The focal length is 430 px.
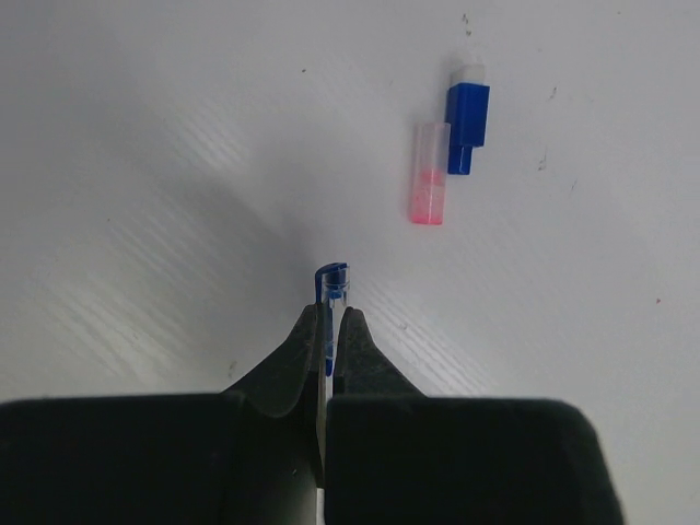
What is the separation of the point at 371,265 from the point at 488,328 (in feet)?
0.20

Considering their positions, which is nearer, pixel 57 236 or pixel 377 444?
pixel 377 444

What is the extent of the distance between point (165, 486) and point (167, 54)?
155 millimetres

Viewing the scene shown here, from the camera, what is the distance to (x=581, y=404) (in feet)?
0.68

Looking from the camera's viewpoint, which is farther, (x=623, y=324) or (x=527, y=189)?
(x=623, y=324)

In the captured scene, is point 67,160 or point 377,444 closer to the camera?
point 377,444

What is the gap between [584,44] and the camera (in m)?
0.18

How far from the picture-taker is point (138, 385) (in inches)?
6.39

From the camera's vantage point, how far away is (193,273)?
0.16 m

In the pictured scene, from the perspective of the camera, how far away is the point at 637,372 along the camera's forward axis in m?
0.21

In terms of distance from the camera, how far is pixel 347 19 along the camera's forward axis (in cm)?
15.6

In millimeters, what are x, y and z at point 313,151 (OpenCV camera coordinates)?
(-15, -44, 162)

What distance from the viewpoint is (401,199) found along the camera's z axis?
17.2 centimetres

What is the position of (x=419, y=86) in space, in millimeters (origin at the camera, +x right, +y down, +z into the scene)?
(26, -71, 166)

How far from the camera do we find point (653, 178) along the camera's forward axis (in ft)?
0.64

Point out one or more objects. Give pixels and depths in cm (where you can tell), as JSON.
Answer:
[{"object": "pink cap", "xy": [429, 175], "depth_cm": 16.7}, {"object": "dark blue cap", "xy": [467, 115], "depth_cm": 16.2}, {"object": "small clear-blue pen cap", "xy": [331, 284]}]

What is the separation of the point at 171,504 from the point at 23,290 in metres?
0.16

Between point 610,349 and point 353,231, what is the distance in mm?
142
